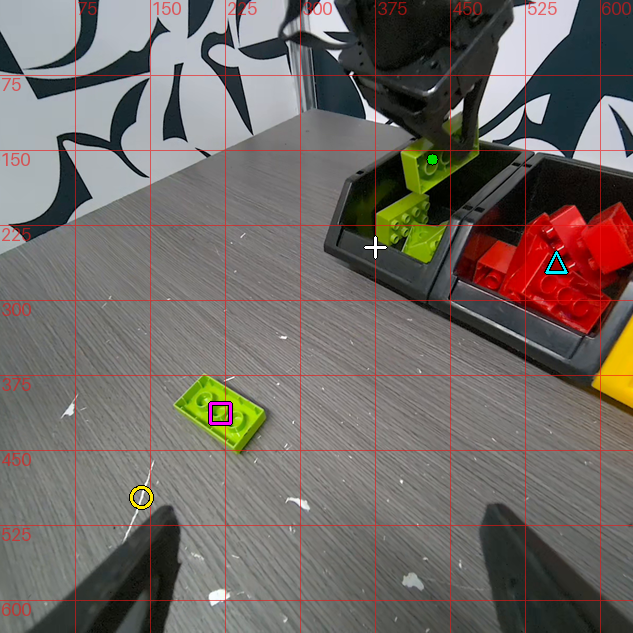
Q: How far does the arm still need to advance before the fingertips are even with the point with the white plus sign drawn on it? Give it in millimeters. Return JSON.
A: {"result_mm": 256}
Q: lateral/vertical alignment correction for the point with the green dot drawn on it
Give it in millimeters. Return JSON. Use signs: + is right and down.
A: {"right_mm": 83, "down_mm": -66}
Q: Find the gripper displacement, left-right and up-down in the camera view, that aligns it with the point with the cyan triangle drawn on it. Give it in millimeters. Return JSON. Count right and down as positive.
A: {"right_mm": 162, "down_mm": -7}
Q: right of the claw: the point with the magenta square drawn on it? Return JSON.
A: {"result": false}
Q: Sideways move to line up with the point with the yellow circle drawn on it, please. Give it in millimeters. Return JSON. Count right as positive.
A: {"right_mm": -125}
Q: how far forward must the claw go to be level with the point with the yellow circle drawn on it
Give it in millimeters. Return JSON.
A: {"result_mm": 100}
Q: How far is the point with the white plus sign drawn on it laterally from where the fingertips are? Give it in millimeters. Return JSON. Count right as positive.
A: {"right_mm": 42}
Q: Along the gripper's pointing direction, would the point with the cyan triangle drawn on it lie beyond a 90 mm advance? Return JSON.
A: {"result": true}
